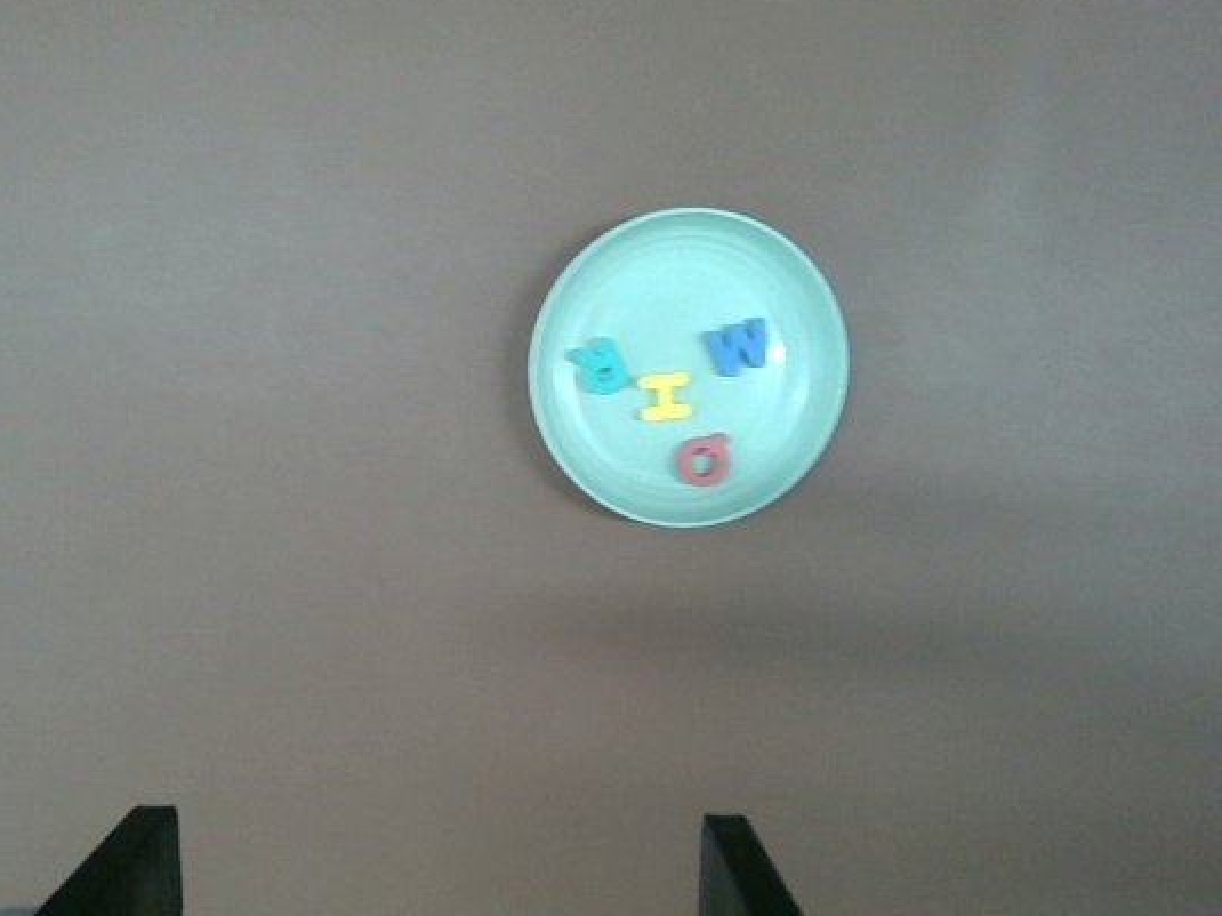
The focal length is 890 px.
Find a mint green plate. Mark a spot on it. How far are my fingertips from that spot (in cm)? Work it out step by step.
Where the fingertips would meet: pixel (442, 858), depth ≈ 16.4 cm
Mint green plate: pixel (702, 307), depth ≈ 57.1 cm
Ahead = object depth − fingertip depth = 57.1 − 16.4 = 40.7 cm
Right of the fingertips ≈ 14.2 cm
Down from the fingertips ≈ -20.2 cm
Distance = √(ahead² + right² + down²) = √(40.7² + 14.2² + (-20.2)²) = 47.6 cm
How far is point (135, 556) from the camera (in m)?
0.603
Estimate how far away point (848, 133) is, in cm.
55.6
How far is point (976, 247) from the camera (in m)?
0.569
